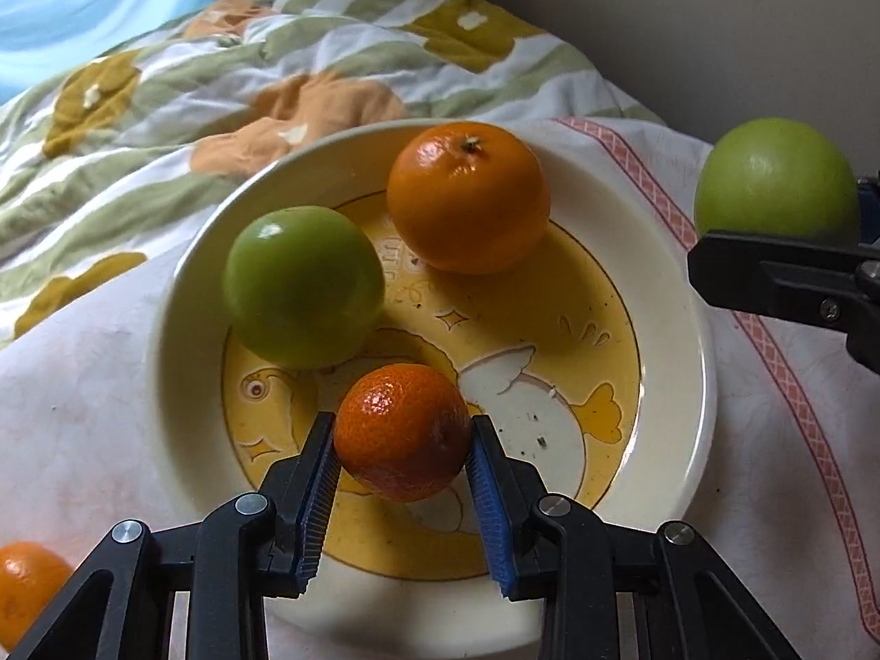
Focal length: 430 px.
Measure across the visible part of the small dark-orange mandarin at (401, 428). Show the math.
Real span ≈ 3.5 cm
Edges: (349, 391), (461, 471)
Span in the image = √((461 - 349)² + (471 - 391)²) = 138 px
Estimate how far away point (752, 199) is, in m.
0.070
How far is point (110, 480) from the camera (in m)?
0.137
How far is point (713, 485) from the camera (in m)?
0.127
